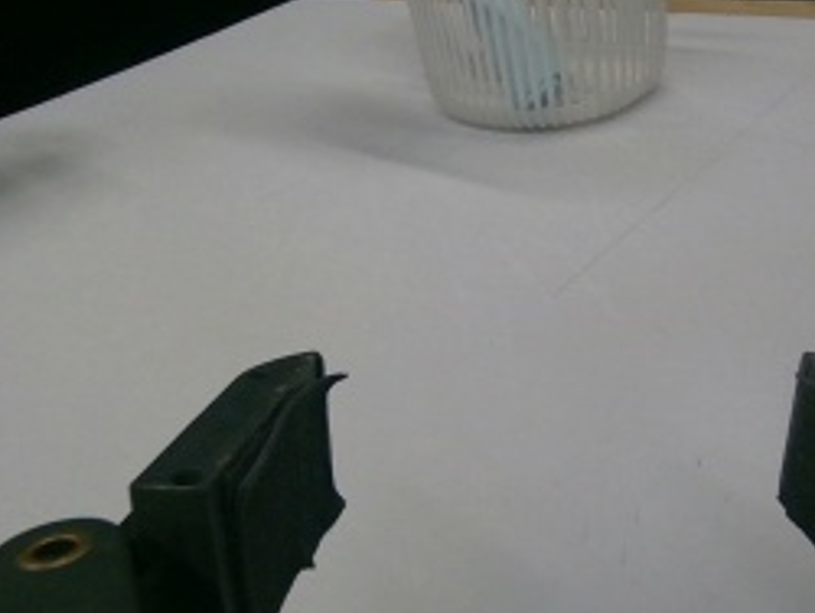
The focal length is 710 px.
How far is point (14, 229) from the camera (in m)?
0.35
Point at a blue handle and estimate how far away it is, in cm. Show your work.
Pixel: (523, 57)
Endpoints: (492, 55), (545, 30)
Apparent size = sqrt((545 - 492)**2 + (55 - 30)**2) = 59 px
Real size ~ 2.6 cm
Distance from the camera = focal length * real size / apparent size = 710 * 2.6 / 59 = 31.3 cm
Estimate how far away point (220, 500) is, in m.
0.07
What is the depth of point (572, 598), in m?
0.15
